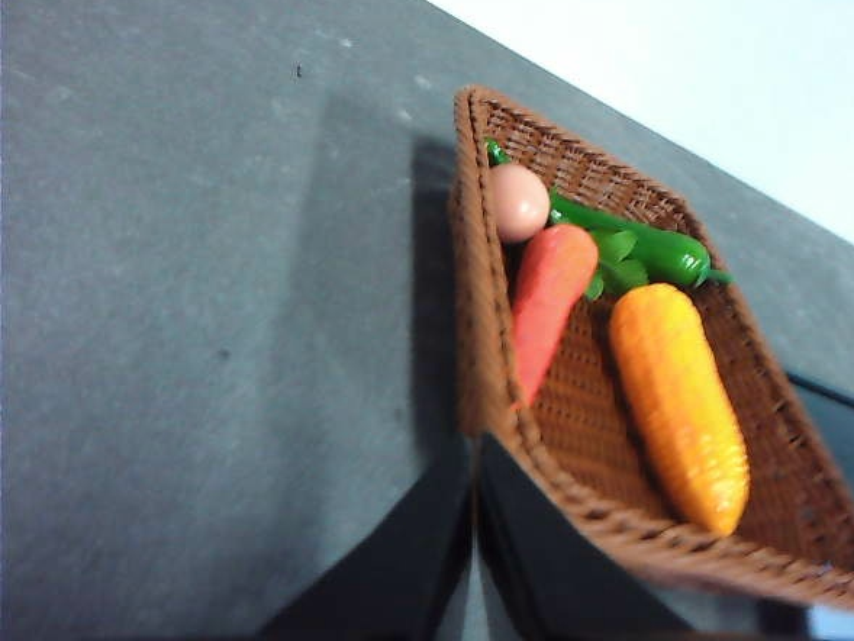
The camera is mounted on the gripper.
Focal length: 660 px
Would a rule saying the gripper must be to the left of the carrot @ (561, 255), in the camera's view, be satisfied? yes
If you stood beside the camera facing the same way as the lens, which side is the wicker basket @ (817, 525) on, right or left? right
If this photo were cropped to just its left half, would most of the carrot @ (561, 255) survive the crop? no
